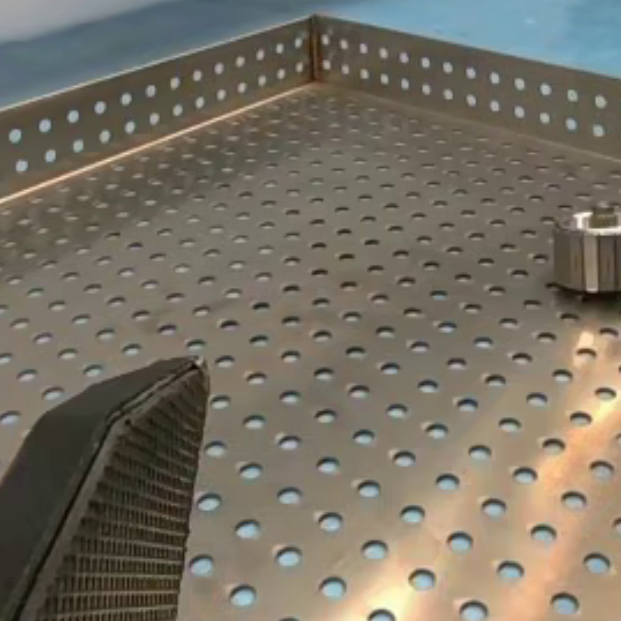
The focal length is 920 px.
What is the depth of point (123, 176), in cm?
38.9
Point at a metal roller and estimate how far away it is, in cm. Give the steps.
Pixel: (605, 243)
Opposite edges: (603, 201), (603, 292)
Span in pixels = 292 - 201 = 91 px
True span ≈ 3.2 cm
Distance from the camera = focal length × true span / span in pixels = 920 × 3.2 / 91 = 32.4 cm
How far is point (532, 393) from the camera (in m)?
0.268
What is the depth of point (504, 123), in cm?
44.7
